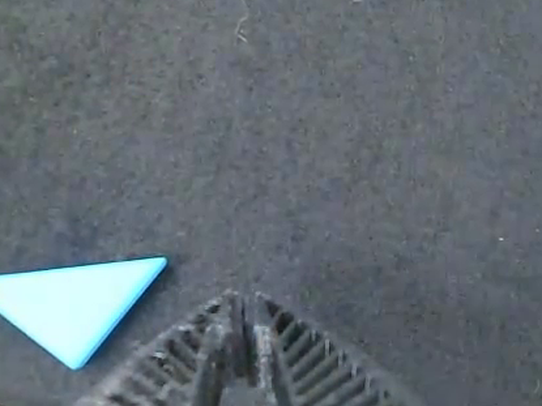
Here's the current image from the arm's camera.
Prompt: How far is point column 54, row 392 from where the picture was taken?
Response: 14.8 cm.

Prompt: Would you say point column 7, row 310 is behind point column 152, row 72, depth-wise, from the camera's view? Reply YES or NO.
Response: NO.

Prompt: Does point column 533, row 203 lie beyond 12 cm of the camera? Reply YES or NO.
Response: YES.

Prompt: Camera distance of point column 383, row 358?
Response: 15.6 cm.

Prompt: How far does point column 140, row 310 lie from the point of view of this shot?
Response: 15.4 cm.

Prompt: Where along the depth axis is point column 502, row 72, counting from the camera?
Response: 17.6 cm.

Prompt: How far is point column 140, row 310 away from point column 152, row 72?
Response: 6.5 cm.

